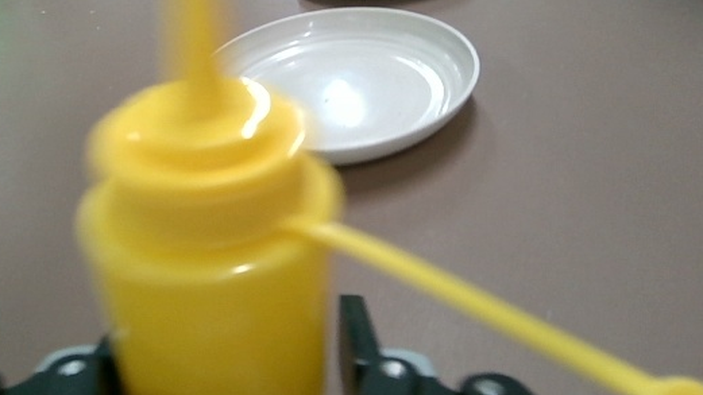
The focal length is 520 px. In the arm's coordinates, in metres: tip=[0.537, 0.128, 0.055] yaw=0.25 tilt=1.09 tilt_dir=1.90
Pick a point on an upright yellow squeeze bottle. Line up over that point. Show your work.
Upright yellow squeeze bottle: pixel (208, 263)
Going straight down, the gripper lands at: (251, 320)
Offset right in the picture: about 0.005 m (measured parallel to the ground, though from here the point appears left of the landing spot)
Offset up in the picture: about -0.029 m (measured parallel to the ground, though from here the point appears above the landing spot)
Picture right, in the arm's axes = (cos(yaw), sin(yaw)) = (cos(0.25), sin(0.25)) = (0.969, 0.247)
Picture up, in the arm's axes = (-sin(yaw), cos(yaw)) = (-0.247, 0.969)
Move = offset right * picture right + offset up * picture up = 0.005 * (0.969, 0.247) + (-0.029) * (-0.247, 0.969) = (0.012, -0.027) m
New position = tip + move = (0.537, 0.128) + (0.012, -0.027) = (0.549, 0.101) m
Length of the move = sqrt(0.012^2 + (-0.027)^2) = 0.030 m
Lined up already (within 0.02 m)? 0.030 >= 0.02, so no
